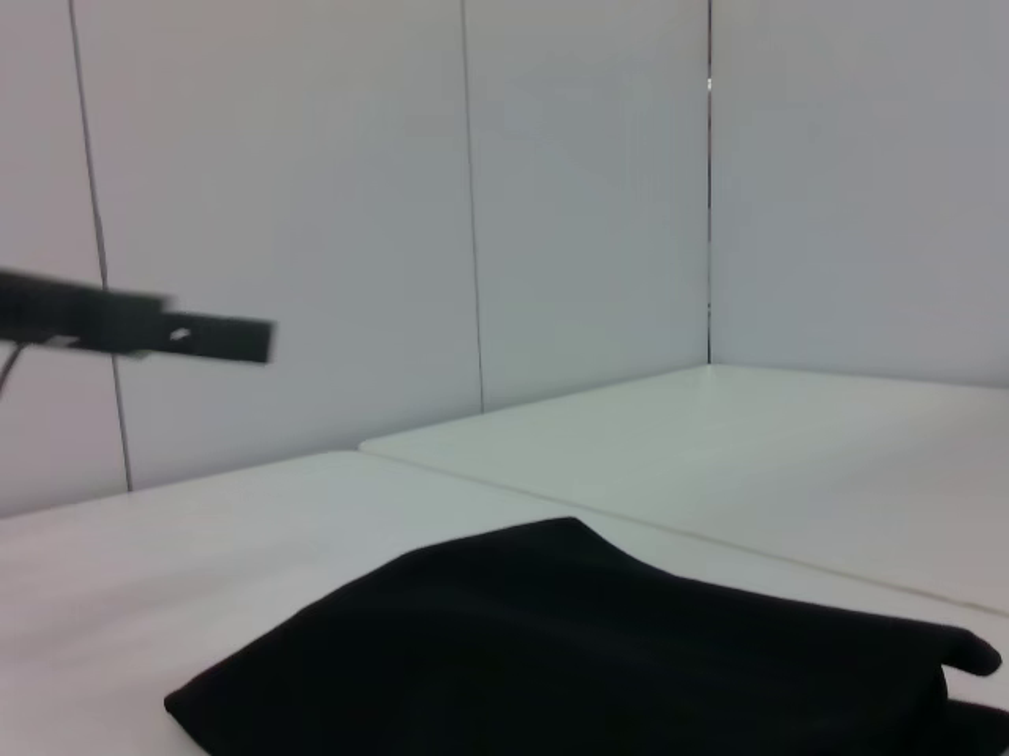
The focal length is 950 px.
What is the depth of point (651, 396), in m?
1.126
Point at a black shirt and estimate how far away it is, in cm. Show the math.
Location: (598, 654)
Edge pixels: (260, 637), (976, 637)
Size in the image = 976 - 260 = 716 px
Physical size ~ 32.8 cm
Depth = focal length * physical size / size in the image = 950 * 32.8 / 716 = 43.5 cm
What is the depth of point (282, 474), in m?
0.839
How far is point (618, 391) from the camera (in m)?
1.161
